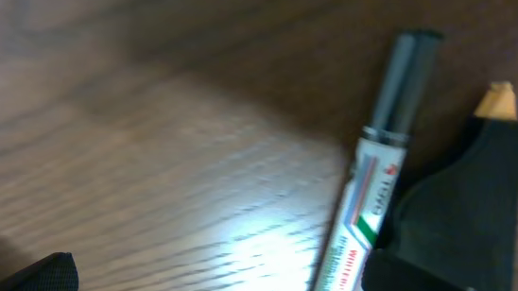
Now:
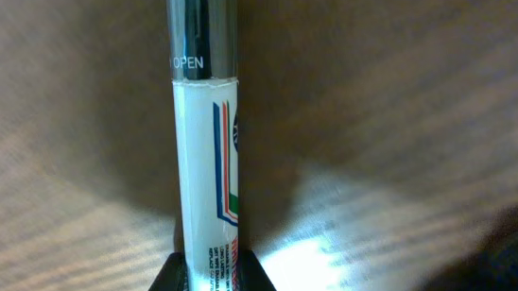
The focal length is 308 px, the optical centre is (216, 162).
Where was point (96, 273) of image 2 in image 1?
[204, 274]
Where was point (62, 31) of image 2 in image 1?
[211, 111]
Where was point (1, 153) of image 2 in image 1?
[153, 184]
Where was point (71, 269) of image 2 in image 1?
[185, 270]
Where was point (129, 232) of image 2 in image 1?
[234, 244]
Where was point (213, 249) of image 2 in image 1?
moved
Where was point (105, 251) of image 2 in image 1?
[213, 257]
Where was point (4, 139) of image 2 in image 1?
[157, 175]
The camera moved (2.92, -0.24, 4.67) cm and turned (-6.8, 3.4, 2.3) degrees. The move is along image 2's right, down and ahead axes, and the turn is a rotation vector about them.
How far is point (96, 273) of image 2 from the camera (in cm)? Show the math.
Same point in image 1: (204, 274)
Lens distortion: small
With the camera's turn undone = (204, 274) rotated by (6.8, -3.4, -2.3) degrees = (190, 235)
Parallax in x = 190 - 96 = 94 px
Pixels from centre = 190 - 216 = -26 px
Depth = (focal length × move right - pixels from centre × move ahead) / parallax = (308 × 2.92 - (-26) × 4.67) / 94 = (899.36 - (-121.42)) / 94 = 1020.78 / 94 = 10.9 cm
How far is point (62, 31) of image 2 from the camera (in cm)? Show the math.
Same point in image 1: (211, 111)
Lens distortion: small
With the camera's turn undone = (211, 111) rotated by (6.8, -3.4, -2.3) degrees = (189, 73)
Parallax in x = 189 - 62 = 127 px
Pixels from centre = 189 - 216 = -27 px
Depth = (focal length × move right - pixels from centre × move ahead) / parallax = (308 × 2.92 - (-27) × 4.67) / 127 = (899.36 - (-126.09)) / 127 = 1025.45 / 127 = 8.1 cm
